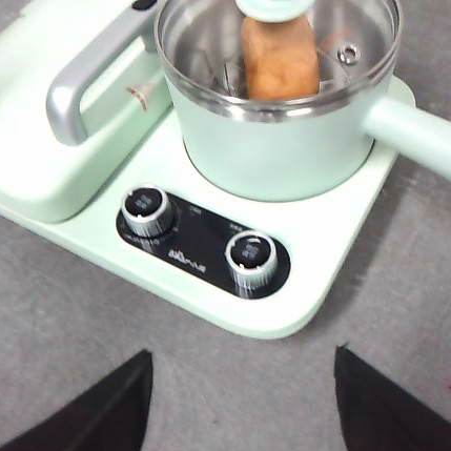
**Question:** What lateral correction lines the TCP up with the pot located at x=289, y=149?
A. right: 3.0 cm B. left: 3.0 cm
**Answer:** A

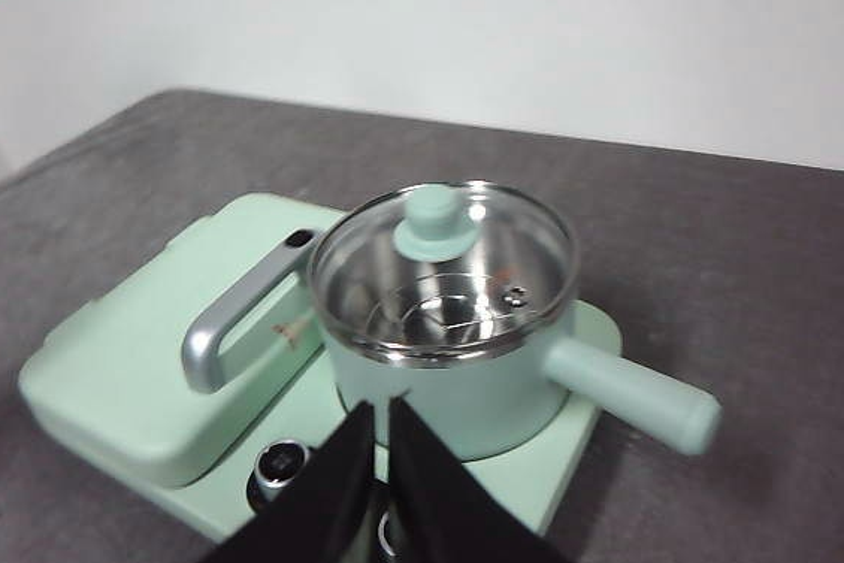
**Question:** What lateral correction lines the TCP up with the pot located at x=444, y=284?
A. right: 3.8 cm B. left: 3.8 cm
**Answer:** A

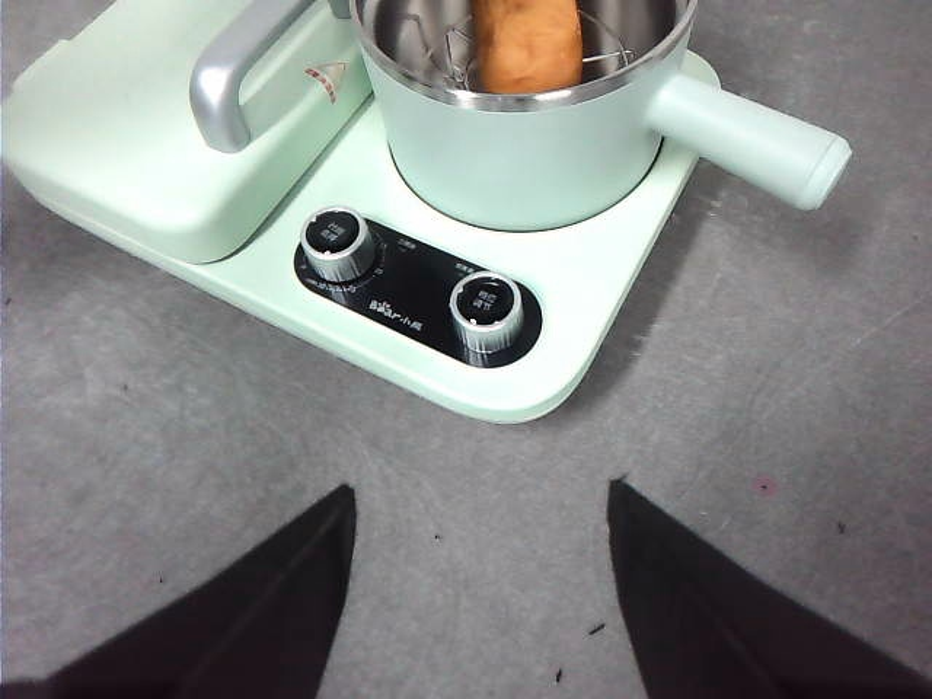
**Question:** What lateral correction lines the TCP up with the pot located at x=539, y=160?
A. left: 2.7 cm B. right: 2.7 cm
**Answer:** B

